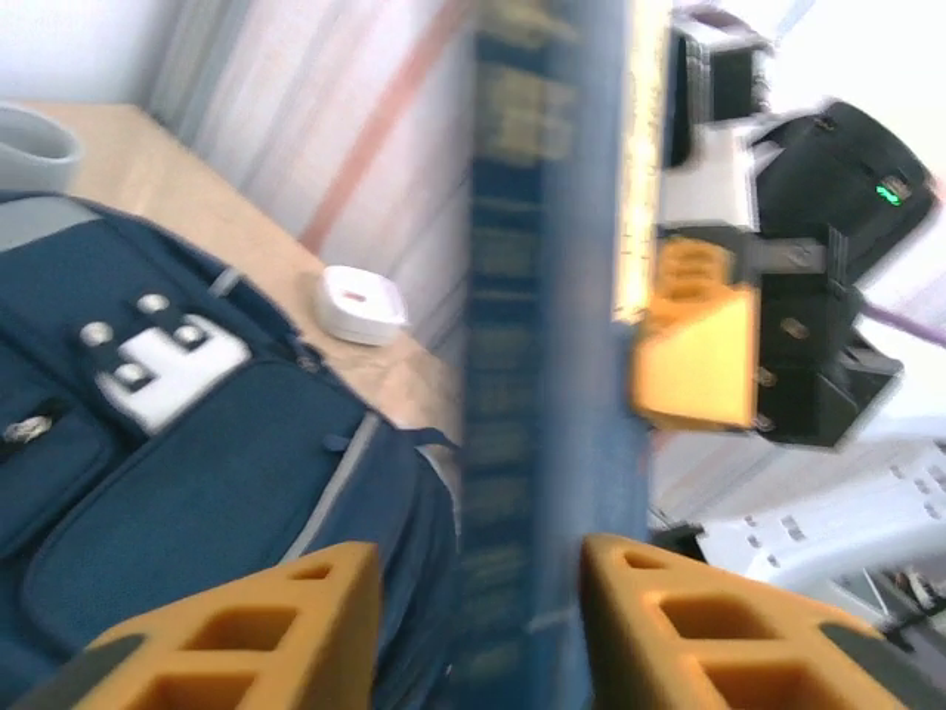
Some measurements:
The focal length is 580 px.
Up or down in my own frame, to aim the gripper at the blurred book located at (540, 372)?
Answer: Up
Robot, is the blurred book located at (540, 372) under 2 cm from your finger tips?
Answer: Nope
